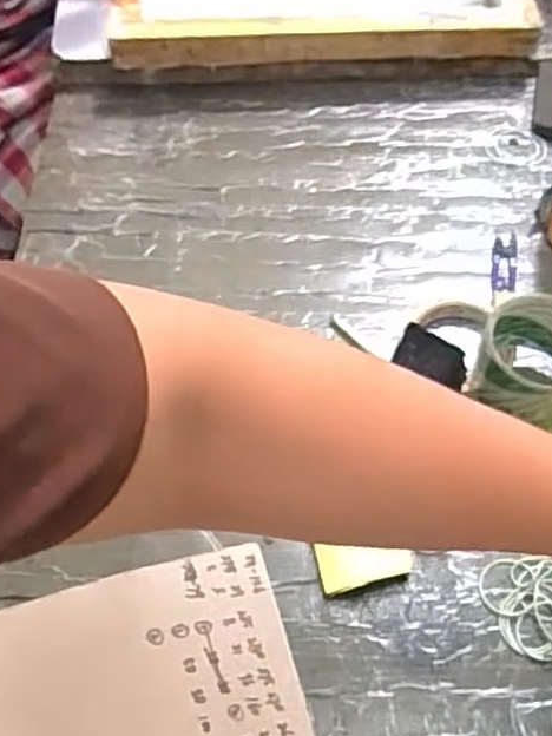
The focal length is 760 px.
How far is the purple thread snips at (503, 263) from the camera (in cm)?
67.1
